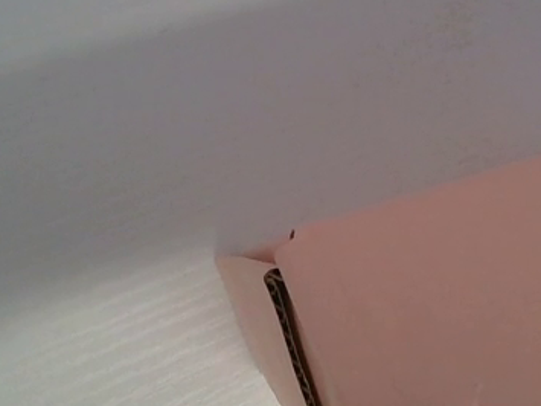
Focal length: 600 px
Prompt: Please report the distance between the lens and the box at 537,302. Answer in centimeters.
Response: 8.6 centimeters.

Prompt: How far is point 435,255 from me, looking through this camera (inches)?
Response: 3.5 inches.

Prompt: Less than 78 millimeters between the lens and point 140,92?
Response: Nope.

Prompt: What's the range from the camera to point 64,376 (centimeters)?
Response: 17.6 centimeters.

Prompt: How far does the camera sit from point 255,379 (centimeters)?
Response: 18.5 centimeters.

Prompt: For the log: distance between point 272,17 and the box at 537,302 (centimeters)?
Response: 13.2 centimeters.

